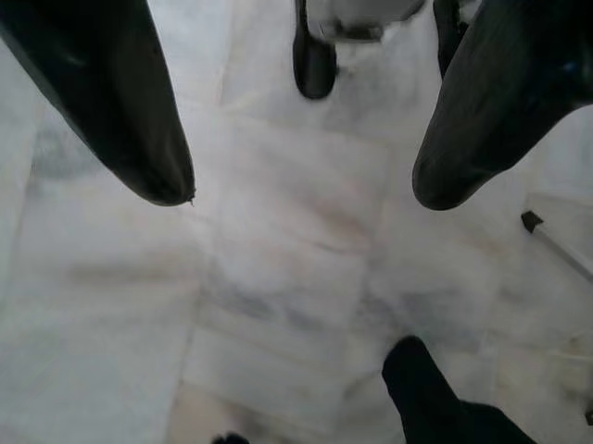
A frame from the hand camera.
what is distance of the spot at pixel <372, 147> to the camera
62.8 cm
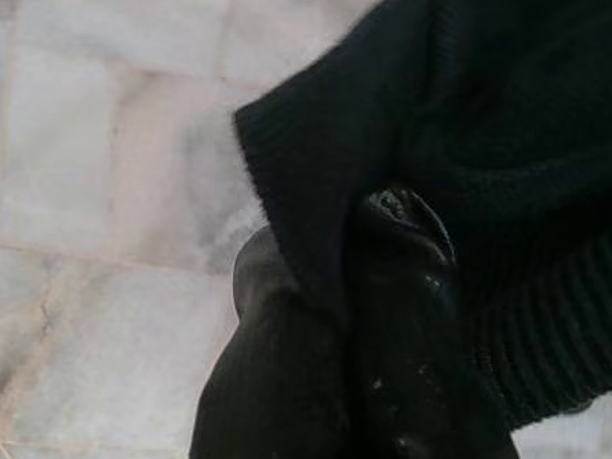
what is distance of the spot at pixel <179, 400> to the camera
65.0 cm
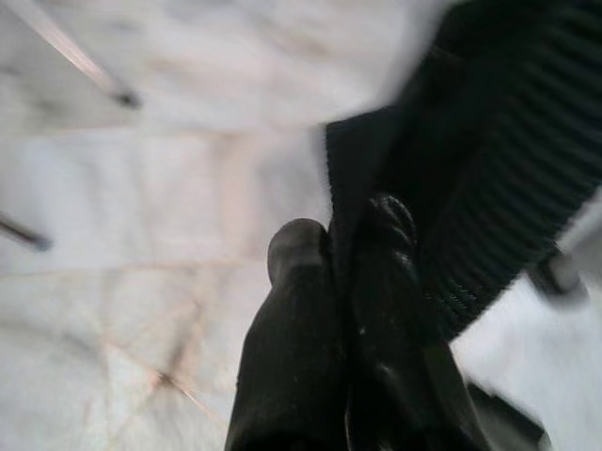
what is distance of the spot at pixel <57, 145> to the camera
77.4 cm
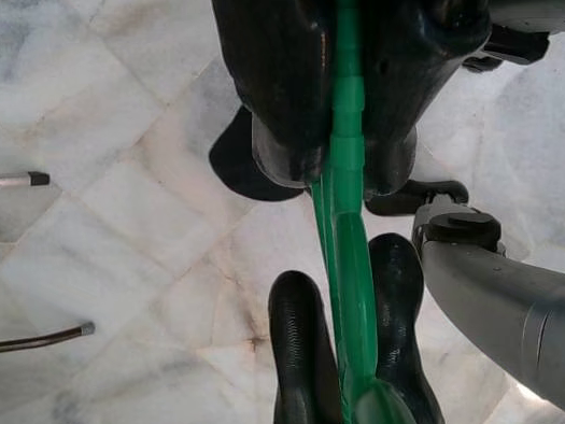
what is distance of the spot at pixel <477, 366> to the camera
85.4 cm
